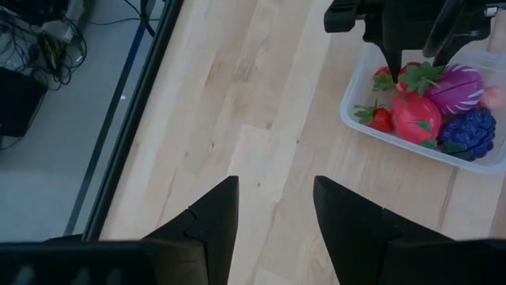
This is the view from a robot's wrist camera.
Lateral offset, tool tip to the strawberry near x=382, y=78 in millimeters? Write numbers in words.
Right: one hundred fifty-five millimetres.
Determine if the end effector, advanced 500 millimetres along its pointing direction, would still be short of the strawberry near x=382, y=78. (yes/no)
No.
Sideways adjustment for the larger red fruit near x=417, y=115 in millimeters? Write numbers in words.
Right: one hundred sixty-six millimetres.
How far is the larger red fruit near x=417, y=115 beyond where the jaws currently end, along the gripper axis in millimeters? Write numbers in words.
One hundred seventy-five millimetres.
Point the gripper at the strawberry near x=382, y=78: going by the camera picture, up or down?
Up.
